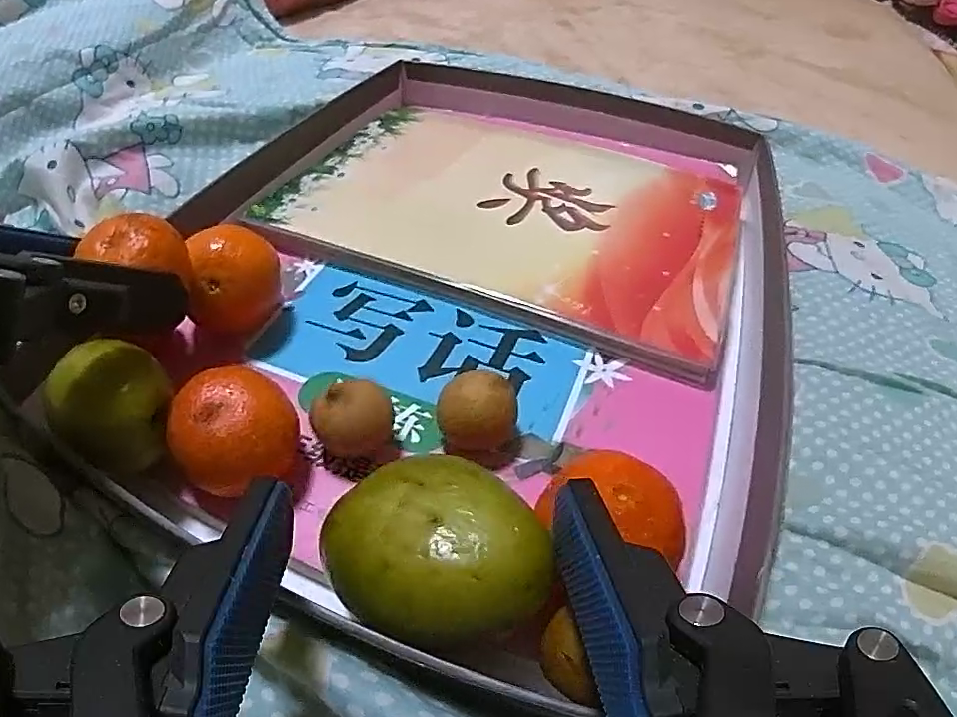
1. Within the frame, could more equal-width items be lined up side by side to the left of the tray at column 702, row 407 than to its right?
yes
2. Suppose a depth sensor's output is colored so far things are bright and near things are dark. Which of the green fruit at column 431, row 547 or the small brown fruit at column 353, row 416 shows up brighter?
the small brown fruit
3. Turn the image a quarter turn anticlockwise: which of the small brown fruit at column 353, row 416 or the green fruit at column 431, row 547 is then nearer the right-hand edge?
the green fruit
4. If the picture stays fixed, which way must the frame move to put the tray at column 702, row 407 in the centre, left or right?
right
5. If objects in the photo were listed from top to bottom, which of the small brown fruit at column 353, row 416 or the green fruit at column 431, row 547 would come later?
the green fruit
